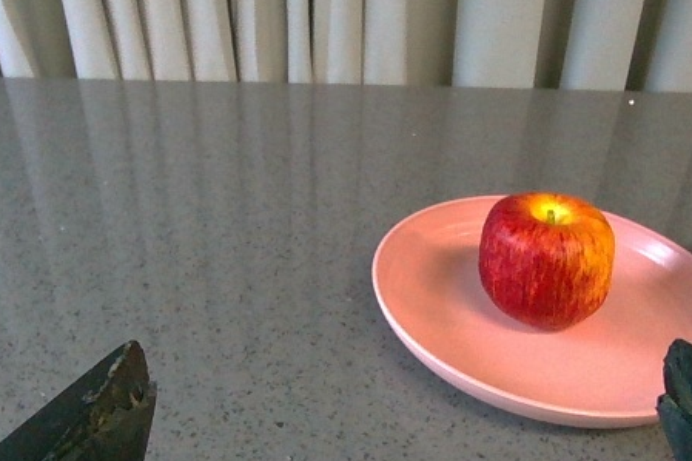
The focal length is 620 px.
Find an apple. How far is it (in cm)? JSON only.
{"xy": [547, 242], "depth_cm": 30.3}
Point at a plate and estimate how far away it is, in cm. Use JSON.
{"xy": [592, 373], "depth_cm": 30.9}
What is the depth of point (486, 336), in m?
0.333
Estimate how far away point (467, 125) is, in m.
0.631
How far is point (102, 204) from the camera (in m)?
0.466
